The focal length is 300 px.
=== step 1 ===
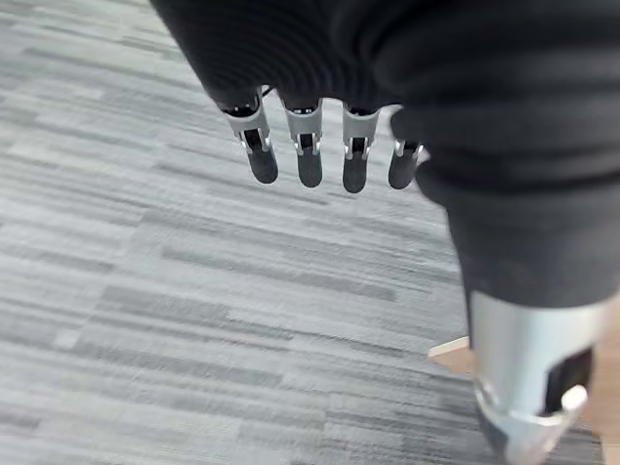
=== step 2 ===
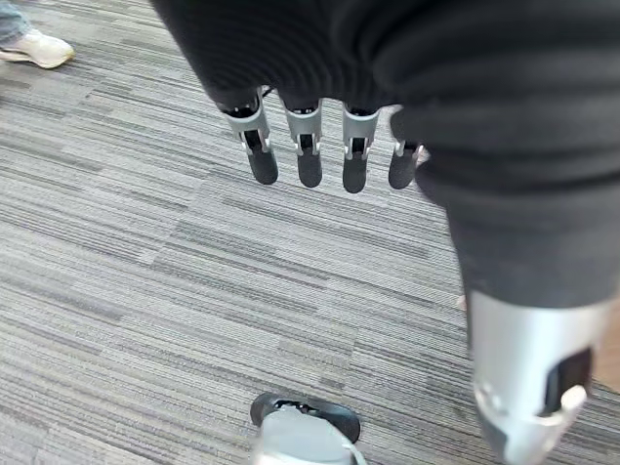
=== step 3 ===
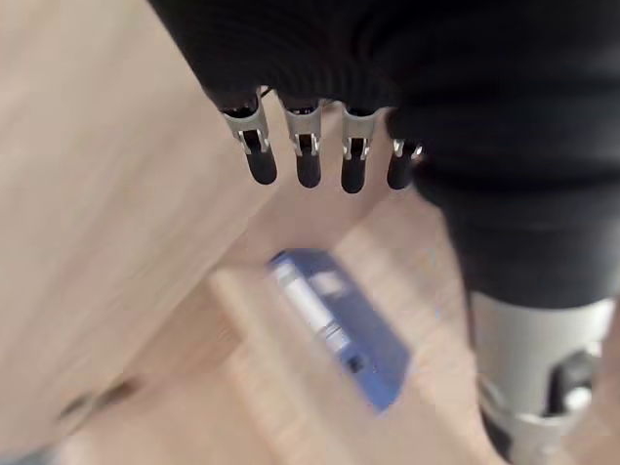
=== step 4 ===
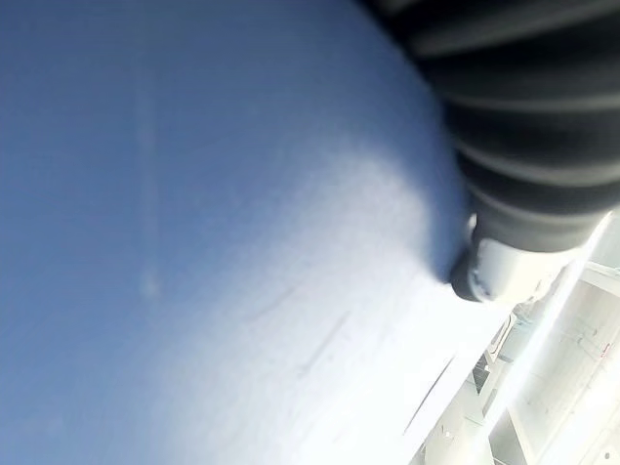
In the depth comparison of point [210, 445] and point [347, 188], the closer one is point [347, 188].
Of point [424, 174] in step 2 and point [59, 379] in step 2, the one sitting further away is point [59, 379] in step 2.
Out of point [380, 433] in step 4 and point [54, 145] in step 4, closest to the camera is point [54, 145] in step 4.
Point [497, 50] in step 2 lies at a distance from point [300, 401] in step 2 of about 50.5 cm.
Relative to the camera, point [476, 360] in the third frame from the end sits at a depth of 7.0 cm.
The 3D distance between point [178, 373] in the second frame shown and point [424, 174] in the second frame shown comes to 52.9 cm.
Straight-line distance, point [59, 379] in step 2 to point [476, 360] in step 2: 62.6 cm.
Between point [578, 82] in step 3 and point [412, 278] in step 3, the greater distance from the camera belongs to point [412, 278] in step 3.
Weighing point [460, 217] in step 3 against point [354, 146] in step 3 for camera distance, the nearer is point [460, 217] in step 3.
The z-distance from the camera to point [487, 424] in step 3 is 7.9 cm.
